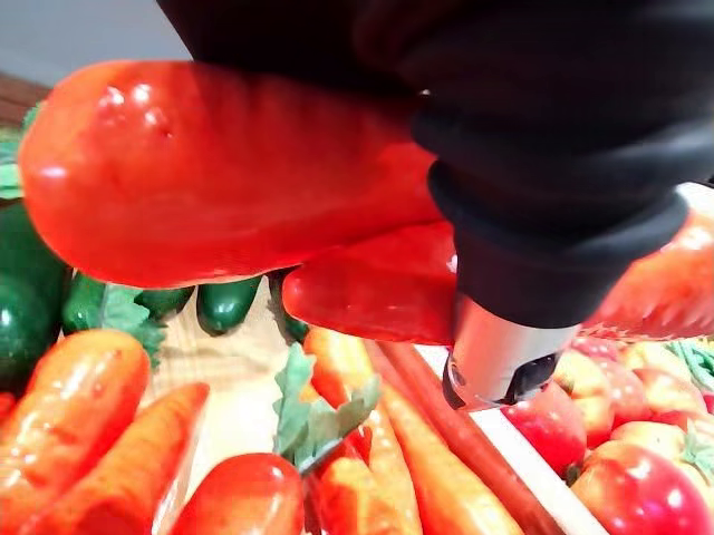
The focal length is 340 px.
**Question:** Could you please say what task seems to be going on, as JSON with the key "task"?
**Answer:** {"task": "handling or picking produce from a display"}

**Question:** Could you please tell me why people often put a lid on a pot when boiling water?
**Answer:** A lid keeps the heat in, so the water boils faster.

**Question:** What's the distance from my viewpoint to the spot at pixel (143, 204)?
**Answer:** approximately 6.7 centimetres

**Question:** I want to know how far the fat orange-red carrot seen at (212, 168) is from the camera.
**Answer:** approximately 6.8 centimetres

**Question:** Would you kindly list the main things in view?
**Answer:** Carrots, dark green vegetables, red and yellow round fruit, green leaves, a black and silver device.

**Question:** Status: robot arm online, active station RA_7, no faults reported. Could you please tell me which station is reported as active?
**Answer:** RA_7

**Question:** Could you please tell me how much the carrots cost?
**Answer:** I'm sorry, but the price of the carrots can't be told from the photo.

